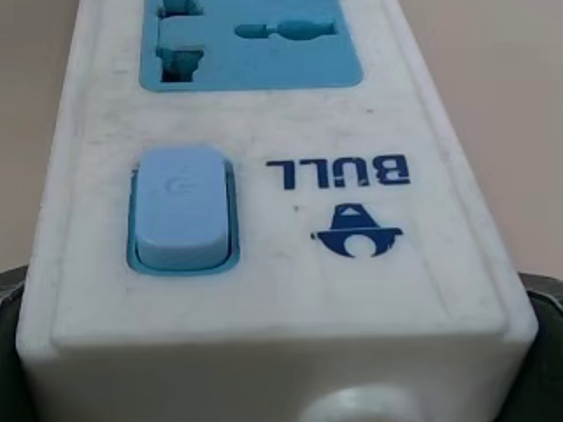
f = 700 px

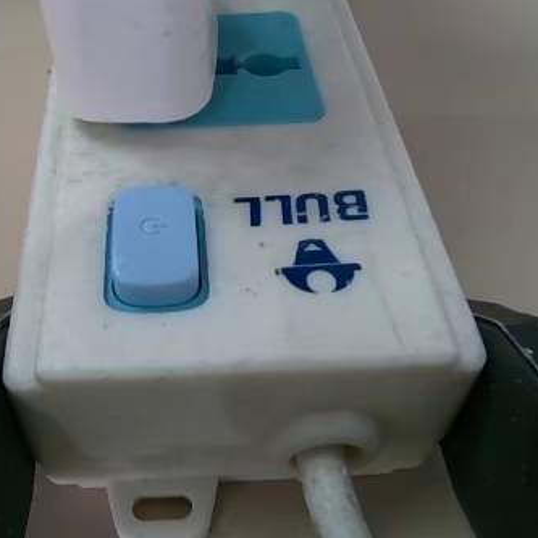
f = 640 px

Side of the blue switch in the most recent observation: left.
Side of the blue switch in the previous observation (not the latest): left.
